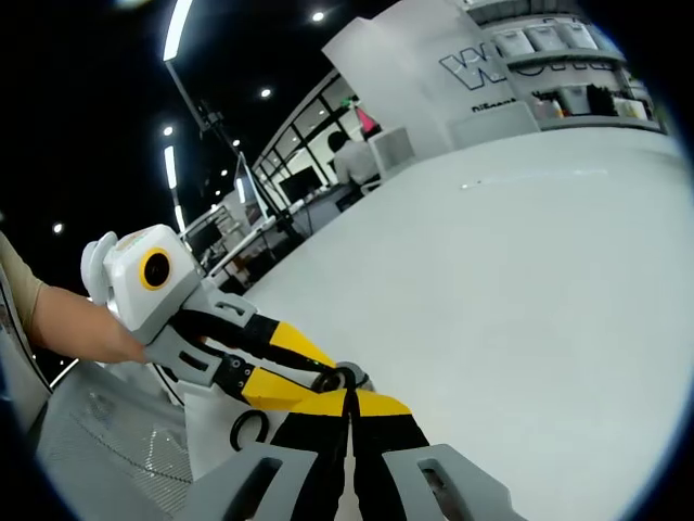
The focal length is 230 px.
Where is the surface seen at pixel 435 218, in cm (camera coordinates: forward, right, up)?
(32.6, 13.2, 8.9)

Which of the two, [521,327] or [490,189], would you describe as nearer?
[521,327]

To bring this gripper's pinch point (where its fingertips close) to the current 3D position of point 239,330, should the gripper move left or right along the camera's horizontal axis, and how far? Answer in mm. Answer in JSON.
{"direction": "left", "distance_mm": 82}

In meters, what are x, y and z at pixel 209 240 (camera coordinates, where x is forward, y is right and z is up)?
(2.755, -1.945, 0.512)

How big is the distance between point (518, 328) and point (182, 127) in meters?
3.246

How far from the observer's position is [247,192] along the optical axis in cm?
68.9

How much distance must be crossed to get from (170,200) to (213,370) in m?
4.256

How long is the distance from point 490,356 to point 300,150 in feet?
13.856

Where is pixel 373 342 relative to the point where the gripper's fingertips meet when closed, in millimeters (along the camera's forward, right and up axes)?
(56, 16, 8)

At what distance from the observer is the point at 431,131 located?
1806 mm

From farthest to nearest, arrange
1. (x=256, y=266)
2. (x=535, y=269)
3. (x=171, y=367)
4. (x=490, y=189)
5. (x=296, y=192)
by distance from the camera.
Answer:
(x=256, y=266) → (x=296, y=192) → (x=490, y=189) → (x=535, y=269) → (x=171, y=367)

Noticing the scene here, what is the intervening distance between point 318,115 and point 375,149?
2.368 metres

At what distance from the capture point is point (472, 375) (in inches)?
4.37

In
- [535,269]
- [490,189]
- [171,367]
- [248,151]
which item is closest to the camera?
[171,367]

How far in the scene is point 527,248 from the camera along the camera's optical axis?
0.536 ft

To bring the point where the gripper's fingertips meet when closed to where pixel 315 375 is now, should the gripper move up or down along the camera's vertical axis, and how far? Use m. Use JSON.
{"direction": "down", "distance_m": 0.021}

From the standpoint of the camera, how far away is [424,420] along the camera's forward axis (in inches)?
4.10

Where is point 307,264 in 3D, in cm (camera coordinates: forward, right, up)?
(46.8, -8.6, 2.6)

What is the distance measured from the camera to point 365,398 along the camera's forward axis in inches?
3.61

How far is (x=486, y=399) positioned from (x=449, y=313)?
7.9 cm

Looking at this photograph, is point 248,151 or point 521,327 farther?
point 248,151

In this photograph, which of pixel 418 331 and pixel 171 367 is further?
pixel 418 331

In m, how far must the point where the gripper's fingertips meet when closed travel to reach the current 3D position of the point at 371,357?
0.044

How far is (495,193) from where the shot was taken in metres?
0.288

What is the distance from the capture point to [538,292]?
12.4 cm

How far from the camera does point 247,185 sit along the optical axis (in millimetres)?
643

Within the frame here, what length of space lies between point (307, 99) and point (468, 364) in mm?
3846
